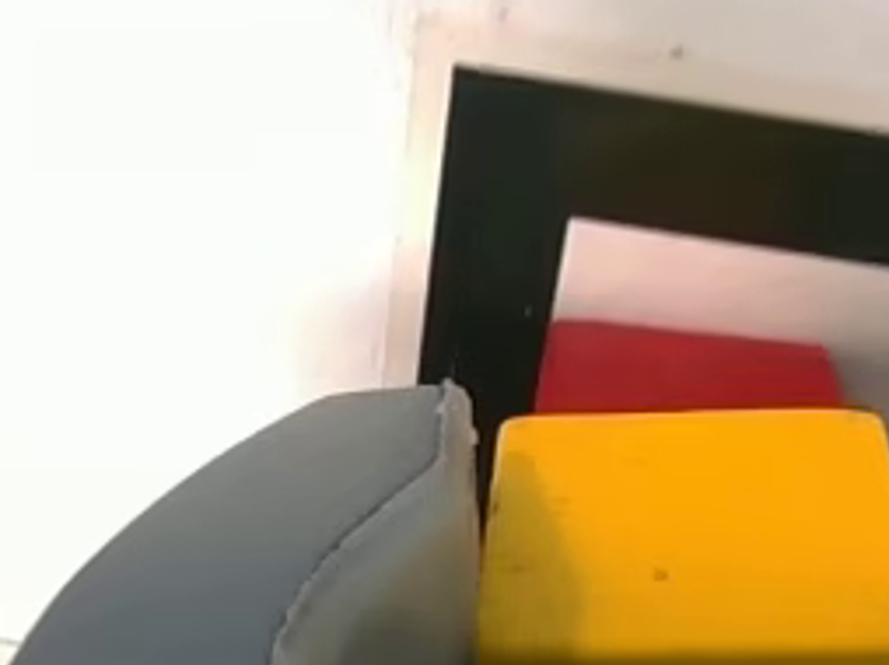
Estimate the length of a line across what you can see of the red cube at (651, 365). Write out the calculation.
Physical size ≈ 4.0 cm
Edges: (544, 365), (834, 365)
Size in pixels = 834 − 544 = 290 px
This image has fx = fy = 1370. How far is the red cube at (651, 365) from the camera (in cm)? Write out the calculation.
Distance = focal length × physical size / size in pixels = 1370 × 4.0 / 290 = 18.9 cm
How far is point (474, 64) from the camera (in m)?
0.18
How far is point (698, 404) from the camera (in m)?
0.18
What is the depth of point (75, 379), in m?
0.21
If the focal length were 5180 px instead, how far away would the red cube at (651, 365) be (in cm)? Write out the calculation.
Distance = focal length × physical size / size in pixels = 5180 × 4.0 / 290 = 71.4 cm
